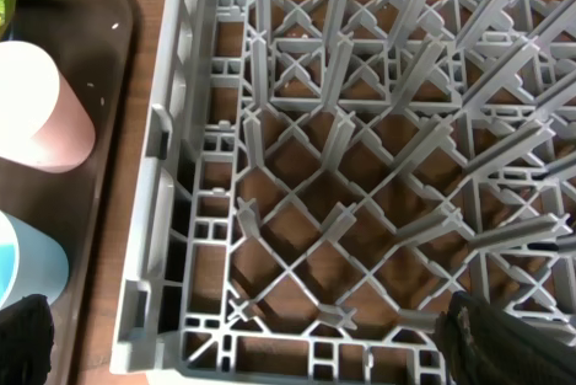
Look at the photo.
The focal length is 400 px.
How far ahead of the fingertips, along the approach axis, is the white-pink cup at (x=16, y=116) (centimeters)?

around 19.2 centimeters

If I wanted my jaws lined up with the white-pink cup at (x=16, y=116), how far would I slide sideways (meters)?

0.154 meters left

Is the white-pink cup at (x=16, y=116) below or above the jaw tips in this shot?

above

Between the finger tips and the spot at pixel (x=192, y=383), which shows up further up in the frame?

the finger tips

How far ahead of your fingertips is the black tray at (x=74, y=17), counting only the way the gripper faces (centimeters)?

around 32.6 centimeters

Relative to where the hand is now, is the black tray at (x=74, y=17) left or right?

left

